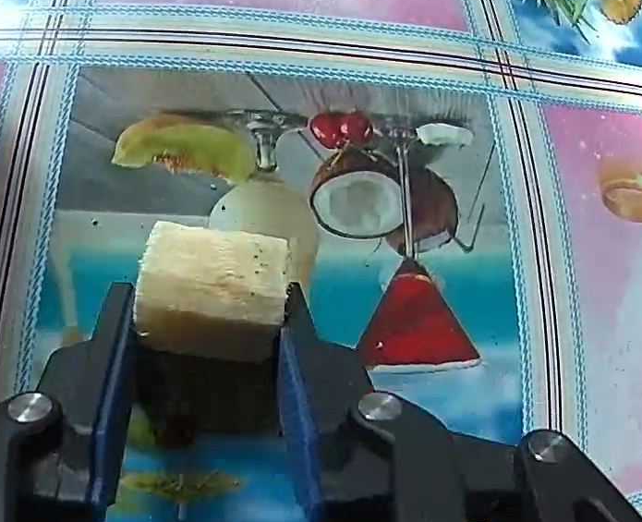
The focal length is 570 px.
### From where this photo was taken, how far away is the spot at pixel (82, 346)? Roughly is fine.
around 4 inches

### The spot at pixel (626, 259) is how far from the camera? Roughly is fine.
around 6 inches

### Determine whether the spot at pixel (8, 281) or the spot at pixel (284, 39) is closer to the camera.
the spot at pixel (8, 281)

